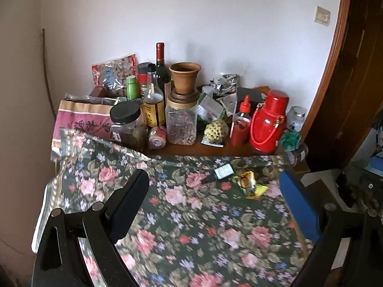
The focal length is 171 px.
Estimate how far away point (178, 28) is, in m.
0.570
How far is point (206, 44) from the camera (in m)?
0.621
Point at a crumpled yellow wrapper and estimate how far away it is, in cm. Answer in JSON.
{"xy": [250, 185], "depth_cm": 40.9}
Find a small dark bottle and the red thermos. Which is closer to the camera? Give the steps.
Small dark bottle: at (220, 173), depth ≈ 40.3 cm
Red thermos: at (268, 123), depth ≈ 45.5 cm
Comparison: 40.3 < 45.5
Closer: small dark bottle
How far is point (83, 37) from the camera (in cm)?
50.5
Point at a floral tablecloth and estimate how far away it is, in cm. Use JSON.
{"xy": [186, 222], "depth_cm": 32.6}
